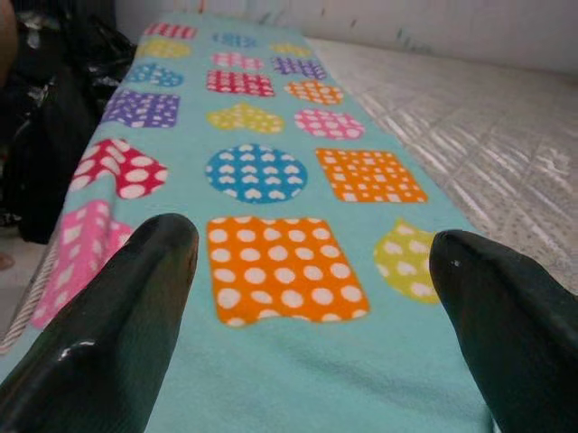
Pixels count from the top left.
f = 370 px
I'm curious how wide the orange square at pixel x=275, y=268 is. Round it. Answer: 13 cm
